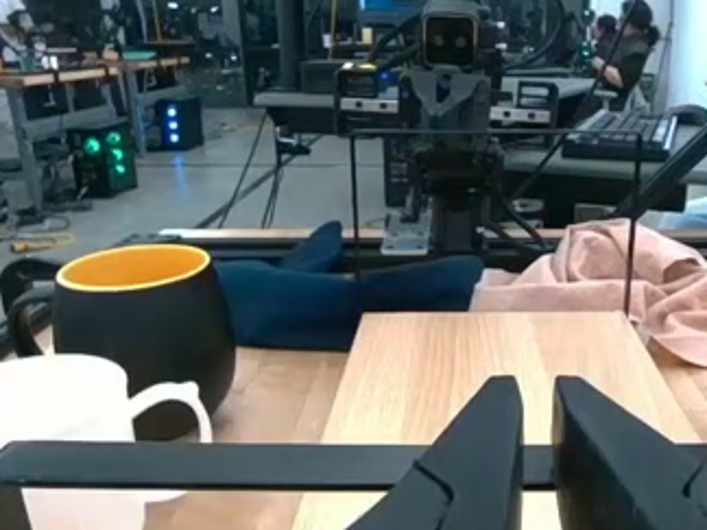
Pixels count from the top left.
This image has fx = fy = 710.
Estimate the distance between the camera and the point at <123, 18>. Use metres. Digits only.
5.29

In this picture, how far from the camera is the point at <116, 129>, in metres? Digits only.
5.20

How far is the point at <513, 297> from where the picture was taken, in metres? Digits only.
0.59

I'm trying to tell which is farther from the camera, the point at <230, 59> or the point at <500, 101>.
point at <230, 59>

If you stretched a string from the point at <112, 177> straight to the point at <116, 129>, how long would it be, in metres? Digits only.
0.33

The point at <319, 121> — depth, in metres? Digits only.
1.26

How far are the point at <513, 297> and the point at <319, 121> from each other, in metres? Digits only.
0.76

